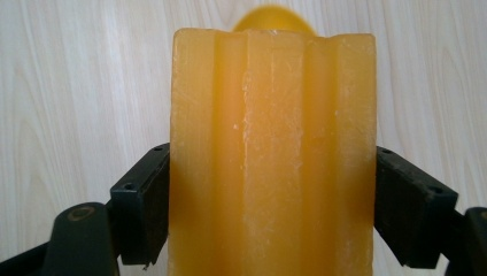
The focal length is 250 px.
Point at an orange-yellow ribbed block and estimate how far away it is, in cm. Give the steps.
Position in the image: (272, 113)
Edge pixels: (170, 152), (374, 155)
Size in the image = √((374 − 170)² + (155 − 152)²) = 204 px
Actual size ≈ 6.5 cm
Distance = focal length × actual size / size in the image = 250 × 6.5 / 204 = 8.0 cm
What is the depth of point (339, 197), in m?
0.078
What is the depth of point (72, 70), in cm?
19.7
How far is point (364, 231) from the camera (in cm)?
7.9
